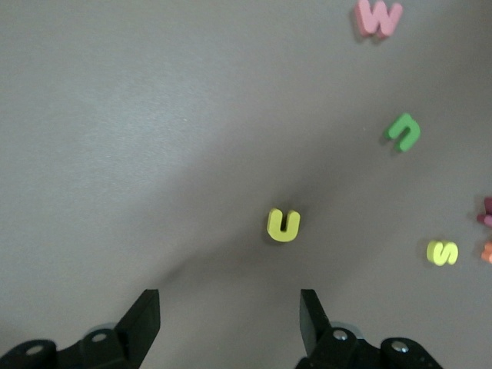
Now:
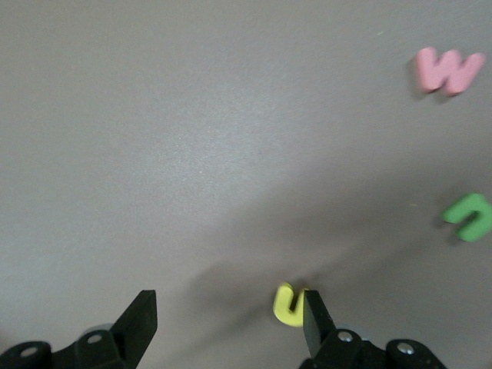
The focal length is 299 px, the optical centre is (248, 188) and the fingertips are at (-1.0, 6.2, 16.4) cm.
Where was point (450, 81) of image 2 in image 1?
[382, 26]
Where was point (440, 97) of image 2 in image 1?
[376, 39]
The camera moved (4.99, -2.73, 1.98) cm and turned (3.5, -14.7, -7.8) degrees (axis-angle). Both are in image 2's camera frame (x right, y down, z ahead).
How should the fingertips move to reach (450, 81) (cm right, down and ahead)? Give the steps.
Same point in image 1: (382, 26)
Lens distortion: small
With the camera's turn undone = (382, 26) rotated by (-3.5, 14.7, 7.8) degrees = (506, 51)
Shift in x = 506 - 450 = 56 px
Pixels from centre = 506 - 248 = 258 px
Depth = (focal length * move right - pixels from centre * move ahead) / shift = (299 * 4.99 - 258 * 1.98) / 56 = (1492.01 - 510.84) / 56 = 981.17 / 56 = 17.5 cm
Right of the camera ≈ 12.0 cm
Down from the camera ≈ -6.3 cm
From the fingertips = (right, down, depth) - fingertips = (12.0, -6.3, 17.5) - (-1.0, 6.2, 16.4) = (13.0, -12.5, 1.1) cm
Between the fingers? no
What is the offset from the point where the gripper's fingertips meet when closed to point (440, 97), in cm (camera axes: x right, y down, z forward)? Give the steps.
Same point in image 1: (376, 39)
Lens distortion: small
With the camera's turn undone = (376, 39) rotated by (-3.5, 14.7, 7.8) degrees = (497, 65)
Shift in x = 497 - 440 = 57 px
Pixels from centre = 497 - 248 = 249 px
Depth = (focal length * move right - pixels from centre * move ahead) / shift = (299 * 4.99 - 249 * 1.98) / 57 = (1492.01 - 493.02) / 57 = 998.99 / 57 = 17.5 cm
Right of the camera ≈ 11.4 cm
Down from the camera ≈ -5.4 cm
From the fingertips = (right, down, depth) - fingertips = (11.4, -5.4, 17.5) - (-1.0, 6.2, 16.4) = (12.4, -11.6, 1.1) cm
Between the fingers? no
